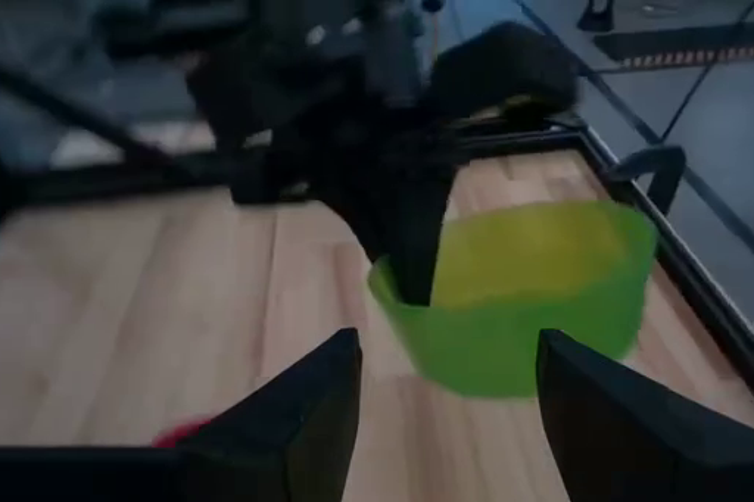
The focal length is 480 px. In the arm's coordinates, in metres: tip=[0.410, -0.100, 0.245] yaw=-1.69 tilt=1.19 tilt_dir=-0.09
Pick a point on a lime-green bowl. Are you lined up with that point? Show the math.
Lime-green bowl: pixel (544, 264)
Spot straight below the gripper: below the picture
Gap right in the picture ≈ 0.060 m
Gap up in the picture ≈ 0.128 m
Picture right, in the arm's axes = (cos(yaw), sin(yaw)) = (cos(-1.69), sin(-1.69)) = (-0.119, -0.993)
Picture up, in the arm's axes = (-sin(yaw), cos(yaw)) = (0.993, -0.119)
Move = gap right * picture right + gap up * picture up = 0.060 * (-0.119, -0.993) + 0.128 * (0.993, -0.119) = (0.120, -0.075) m
Goal = tip + move = (0.410, -0.100) + (0.120, -0.075) = (0.530, -0.175) m
Distance to move = sqrt(0.120^2 + (-0.075)^2) = 0.142 m
Lined up (within 0.02 m)? 0.142 >= 0.02, so no
